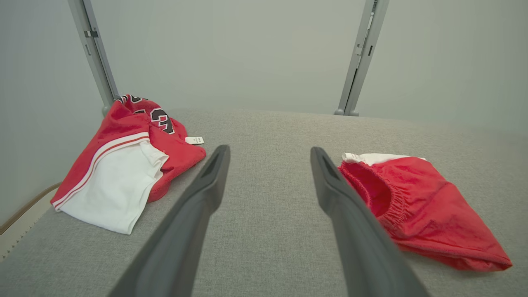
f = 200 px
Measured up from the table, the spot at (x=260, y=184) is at 0.000 m.
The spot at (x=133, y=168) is 0.025 m above the table.
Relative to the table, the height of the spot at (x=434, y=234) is 0.035 m.
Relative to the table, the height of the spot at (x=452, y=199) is 0.046 m.
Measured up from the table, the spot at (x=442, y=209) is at 0.048 m.
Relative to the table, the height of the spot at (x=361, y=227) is 0.173 m.
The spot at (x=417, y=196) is 0.060 m above the table.
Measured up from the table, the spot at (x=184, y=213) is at 0.171 m.
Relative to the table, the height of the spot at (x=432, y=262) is 0.000 m.
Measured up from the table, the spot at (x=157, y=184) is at 0.019 m.
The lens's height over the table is 0.233 m.
